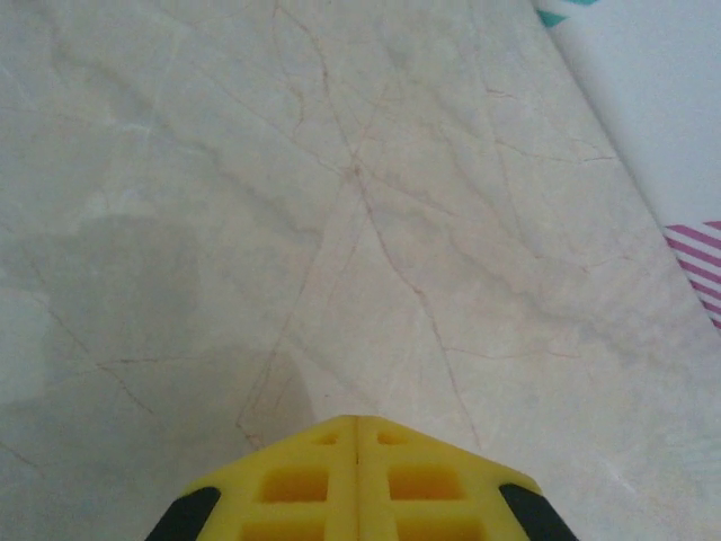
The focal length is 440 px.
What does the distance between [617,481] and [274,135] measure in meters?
0.166

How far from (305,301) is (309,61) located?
2.21 inches

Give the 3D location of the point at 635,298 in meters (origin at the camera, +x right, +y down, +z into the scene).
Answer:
(0.103, 0.010, 0.161)

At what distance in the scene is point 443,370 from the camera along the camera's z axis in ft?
0.399

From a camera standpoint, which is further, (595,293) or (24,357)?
(595,293)

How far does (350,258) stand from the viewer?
0.109m

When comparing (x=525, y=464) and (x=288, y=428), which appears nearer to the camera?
(x=288, y=428)

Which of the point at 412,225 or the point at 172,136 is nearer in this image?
the point at 172,136

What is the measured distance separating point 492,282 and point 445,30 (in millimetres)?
72

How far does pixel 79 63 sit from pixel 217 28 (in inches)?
1.12

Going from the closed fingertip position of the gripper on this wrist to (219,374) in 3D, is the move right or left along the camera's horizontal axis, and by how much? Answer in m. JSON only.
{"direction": "left", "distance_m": 0.030}

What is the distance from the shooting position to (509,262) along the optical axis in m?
0.132

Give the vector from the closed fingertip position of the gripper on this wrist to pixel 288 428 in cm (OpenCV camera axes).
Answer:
(-1.6, 0.1, 0.9)

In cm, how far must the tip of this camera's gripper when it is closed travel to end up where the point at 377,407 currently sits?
2.0

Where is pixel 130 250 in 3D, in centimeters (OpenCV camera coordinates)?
(-4.4, -0.4, 8.7)

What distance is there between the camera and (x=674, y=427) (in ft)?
0.569

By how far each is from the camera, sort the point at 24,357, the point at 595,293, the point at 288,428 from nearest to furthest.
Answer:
1. the point at 24,357
2. the point at 288,428
3. the point at 595,293

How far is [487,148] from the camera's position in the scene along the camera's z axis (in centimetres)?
12.8

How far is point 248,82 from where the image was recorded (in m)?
0.097

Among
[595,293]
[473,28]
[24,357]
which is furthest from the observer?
[595,293]

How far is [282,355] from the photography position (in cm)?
10.1

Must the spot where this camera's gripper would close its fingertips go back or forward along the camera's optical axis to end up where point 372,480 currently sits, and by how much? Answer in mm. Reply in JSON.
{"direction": "back", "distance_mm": 28}

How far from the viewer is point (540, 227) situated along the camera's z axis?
0.453ft

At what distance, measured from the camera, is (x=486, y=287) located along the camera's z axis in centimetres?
12.8

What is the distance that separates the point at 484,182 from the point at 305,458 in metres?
0.092

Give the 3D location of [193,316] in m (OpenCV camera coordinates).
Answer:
(-0.034, 0.009, 0.092)

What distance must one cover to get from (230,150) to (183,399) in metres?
0.054
